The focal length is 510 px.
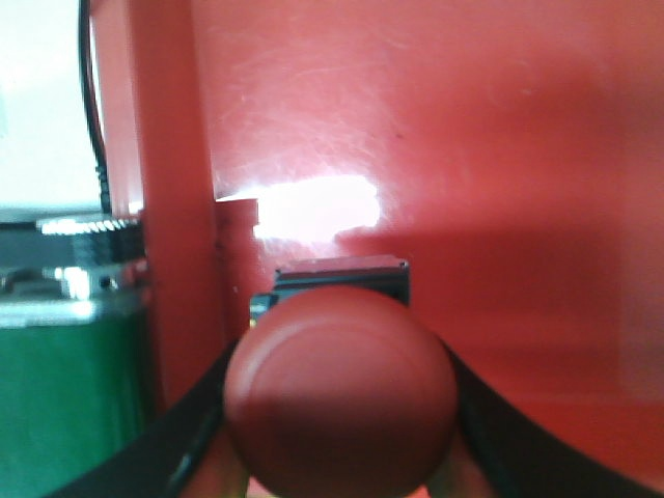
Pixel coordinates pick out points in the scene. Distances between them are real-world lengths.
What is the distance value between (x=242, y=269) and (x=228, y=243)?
0.012 meters

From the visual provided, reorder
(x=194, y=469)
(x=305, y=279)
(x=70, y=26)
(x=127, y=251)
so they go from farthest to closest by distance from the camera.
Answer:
(x=70, y=26) → (x=127, y=251) → (x=305, y=279) → (x=194, y=469)

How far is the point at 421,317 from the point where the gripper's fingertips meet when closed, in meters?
0.086

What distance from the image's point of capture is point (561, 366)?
18.9 cm

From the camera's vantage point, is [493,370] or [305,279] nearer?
[305,279]

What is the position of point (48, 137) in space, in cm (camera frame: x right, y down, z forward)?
(-11.9, -4.2, 21.8)

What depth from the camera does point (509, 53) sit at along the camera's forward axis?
0.183 m

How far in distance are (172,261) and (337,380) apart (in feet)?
0.362

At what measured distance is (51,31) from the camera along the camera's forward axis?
0.704ft

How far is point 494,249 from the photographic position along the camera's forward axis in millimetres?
189

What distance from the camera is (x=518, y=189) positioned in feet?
0.610

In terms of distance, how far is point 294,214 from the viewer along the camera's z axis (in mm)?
200

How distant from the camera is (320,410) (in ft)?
0.261

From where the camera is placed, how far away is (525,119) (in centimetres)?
18.4

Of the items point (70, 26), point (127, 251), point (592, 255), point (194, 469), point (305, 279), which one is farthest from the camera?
point (70, 26)

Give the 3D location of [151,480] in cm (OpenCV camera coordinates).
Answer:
(-2.2, 3.1, 6.5)

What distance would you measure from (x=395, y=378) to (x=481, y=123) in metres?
0.132

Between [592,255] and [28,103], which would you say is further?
[28,103]

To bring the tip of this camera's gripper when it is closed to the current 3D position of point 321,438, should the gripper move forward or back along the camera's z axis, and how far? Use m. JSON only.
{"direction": "back", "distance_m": 0.037}

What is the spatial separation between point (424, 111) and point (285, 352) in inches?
5.26

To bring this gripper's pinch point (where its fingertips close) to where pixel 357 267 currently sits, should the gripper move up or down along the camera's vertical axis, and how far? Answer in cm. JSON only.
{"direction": "up", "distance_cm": 2.5}

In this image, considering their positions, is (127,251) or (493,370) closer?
(127,251)

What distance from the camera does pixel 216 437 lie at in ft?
0.262

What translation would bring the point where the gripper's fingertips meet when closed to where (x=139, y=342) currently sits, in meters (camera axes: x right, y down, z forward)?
(-0.059, -0.001, 0.034)

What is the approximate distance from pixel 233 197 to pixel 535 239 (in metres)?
0.115

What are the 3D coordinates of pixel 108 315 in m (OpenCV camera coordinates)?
(-0.061, 0.022, 0.143)

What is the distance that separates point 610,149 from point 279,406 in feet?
0.512
